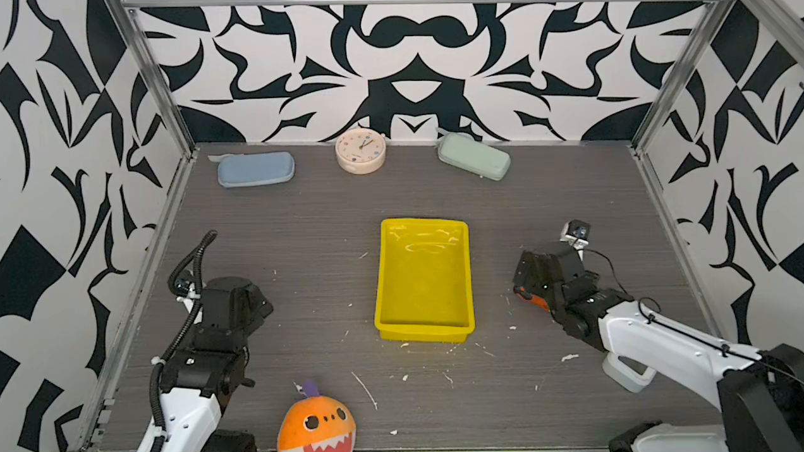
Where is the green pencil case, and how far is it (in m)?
(461, 150), 1.195 m
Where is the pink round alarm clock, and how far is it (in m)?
(360, 152), 1.186 m
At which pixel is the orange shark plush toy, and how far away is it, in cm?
(316, 435), 72.3 cm
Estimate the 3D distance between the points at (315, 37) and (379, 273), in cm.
53.5
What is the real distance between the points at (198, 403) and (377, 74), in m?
0.803
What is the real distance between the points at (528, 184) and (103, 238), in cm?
94.8
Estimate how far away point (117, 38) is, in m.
1.004
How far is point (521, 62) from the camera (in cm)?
109.8
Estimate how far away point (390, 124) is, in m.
1.236
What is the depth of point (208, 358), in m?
0.580
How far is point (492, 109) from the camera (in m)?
1.201
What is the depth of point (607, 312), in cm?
62.8
